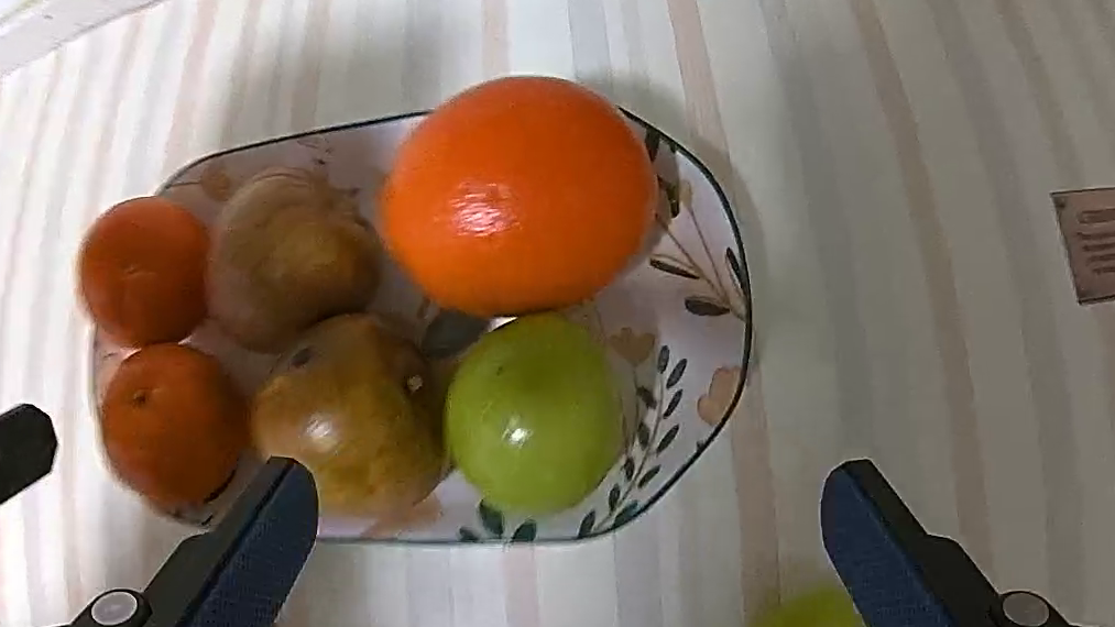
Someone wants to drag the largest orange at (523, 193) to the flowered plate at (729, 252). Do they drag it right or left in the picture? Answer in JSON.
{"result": "right"}
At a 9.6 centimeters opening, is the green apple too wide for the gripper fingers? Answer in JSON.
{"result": false}
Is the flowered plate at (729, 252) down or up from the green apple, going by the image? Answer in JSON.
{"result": "up"}
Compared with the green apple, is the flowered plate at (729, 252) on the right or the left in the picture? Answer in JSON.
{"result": "right"}
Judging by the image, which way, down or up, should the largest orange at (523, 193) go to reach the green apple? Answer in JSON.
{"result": "down"}
